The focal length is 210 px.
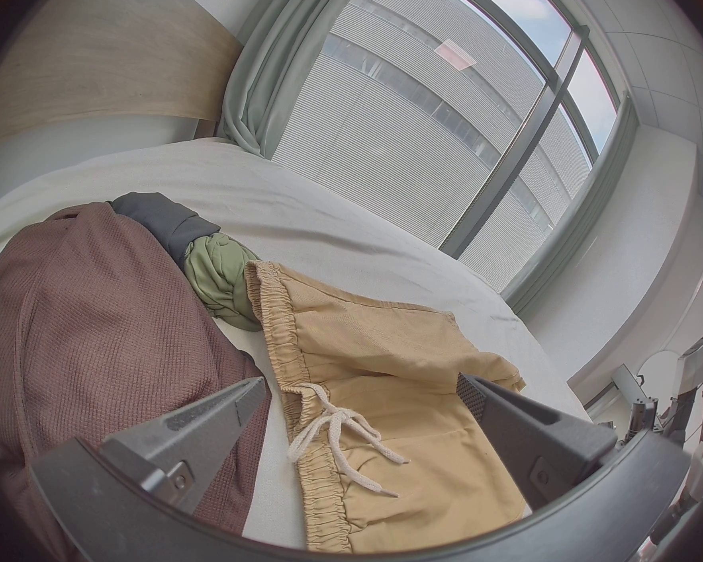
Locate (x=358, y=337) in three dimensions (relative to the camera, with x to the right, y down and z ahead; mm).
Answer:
(6, 50, 182)

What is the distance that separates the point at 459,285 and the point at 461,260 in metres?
0.700

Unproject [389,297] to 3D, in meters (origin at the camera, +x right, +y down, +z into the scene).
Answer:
(0.077, 0.035, 0.414)

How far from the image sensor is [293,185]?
2.384 feet

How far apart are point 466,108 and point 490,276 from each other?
4.099ft

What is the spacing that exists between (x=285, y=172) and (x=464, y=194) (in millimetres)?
1139

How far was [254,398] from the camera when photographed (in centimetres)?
8.3

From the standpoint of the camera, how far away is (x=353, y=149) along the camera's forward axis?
102.9 cm

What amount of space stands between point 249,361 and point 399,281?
39.6cm

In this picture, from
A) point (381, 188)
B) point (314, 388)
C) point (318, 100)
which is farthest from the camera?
point (381, 188)

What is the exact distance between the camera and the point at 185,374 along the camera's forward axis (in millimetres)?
114

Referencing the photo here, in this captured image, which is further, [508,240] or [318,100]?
[508,240]

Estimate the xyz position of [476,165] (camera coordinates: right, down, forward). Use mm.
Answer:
(826, -761, 1116)

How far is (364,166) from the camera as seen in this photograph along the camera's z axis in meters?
1.087

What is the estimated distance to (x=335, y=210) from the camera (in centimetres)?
71.6

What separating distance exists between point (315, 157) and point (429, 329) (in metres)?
1.075

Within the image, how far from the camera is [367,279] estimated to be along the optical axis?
426mm

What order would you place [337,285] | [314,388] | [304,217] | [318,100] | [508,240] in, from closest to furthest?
[314,388], [337,285], [304,217], [318,100], [508,240]

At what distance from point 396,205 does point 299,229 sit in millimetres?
976

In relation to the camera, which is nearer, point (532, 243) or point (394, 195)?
point (394, 195)

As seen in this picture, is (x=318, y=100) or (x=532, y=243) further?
(x=532, y=243)

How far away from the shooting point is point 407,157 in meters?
1.077

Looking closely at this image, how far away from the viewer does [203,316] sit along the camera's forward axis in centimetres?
17.7
